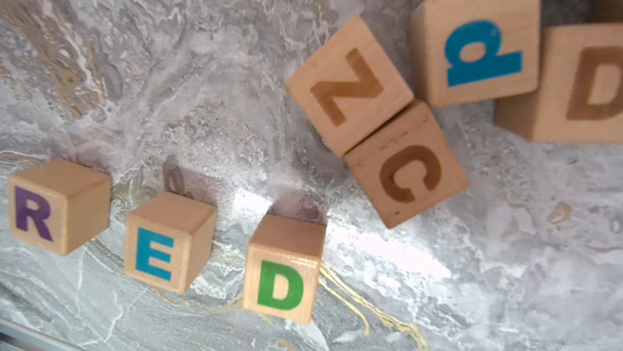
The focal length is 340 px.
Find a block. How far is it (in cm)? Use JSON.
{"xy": [406, 168], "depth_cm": 11.0}
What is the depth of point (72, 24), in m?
0.148
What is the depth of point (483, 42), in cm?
9.5
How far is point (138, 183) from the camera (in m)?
0.167
